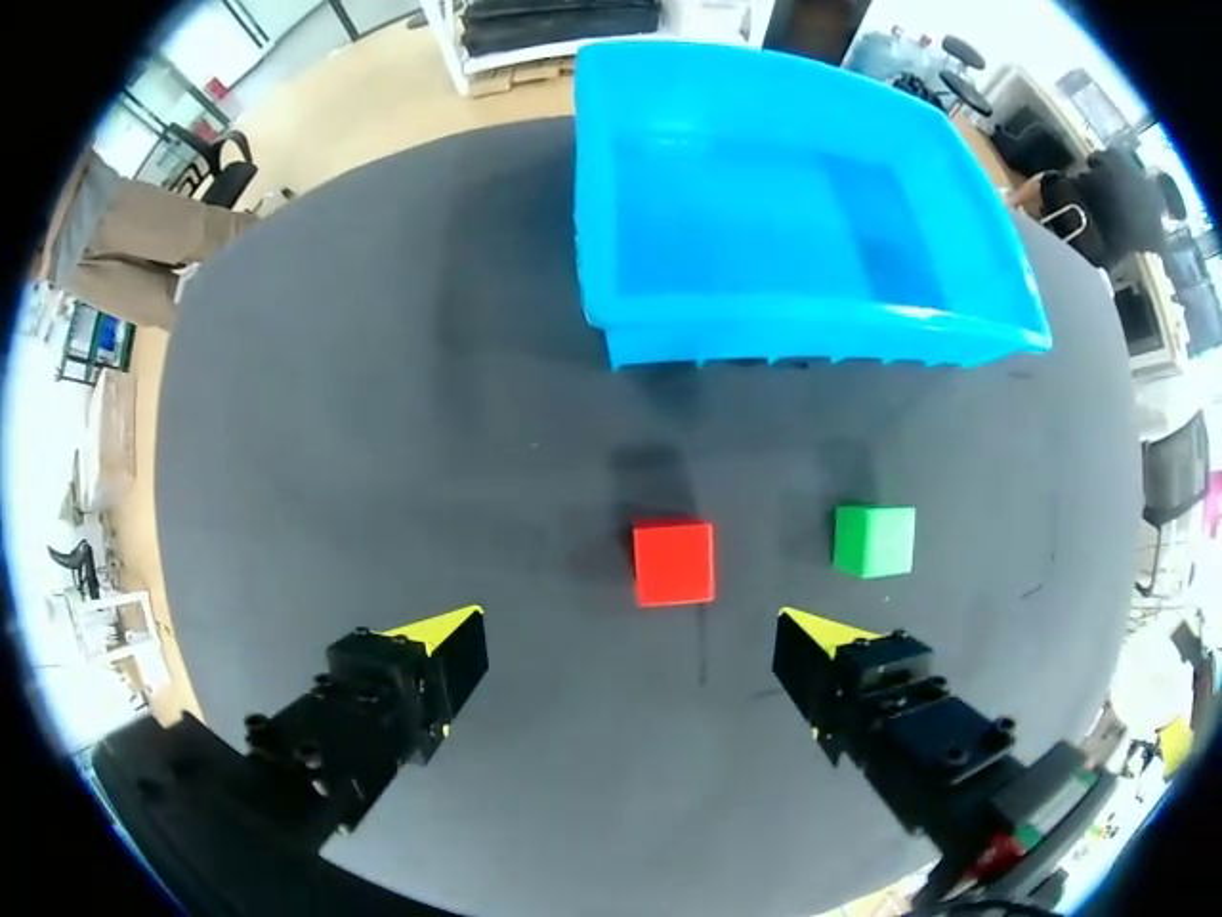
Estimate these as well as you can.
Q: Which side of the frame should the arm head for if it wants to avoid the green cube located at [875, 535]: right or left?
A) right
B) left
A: B) left
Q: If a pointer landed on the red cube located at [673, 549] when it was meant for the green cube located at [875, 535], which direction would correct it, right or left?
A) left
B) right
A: B) right
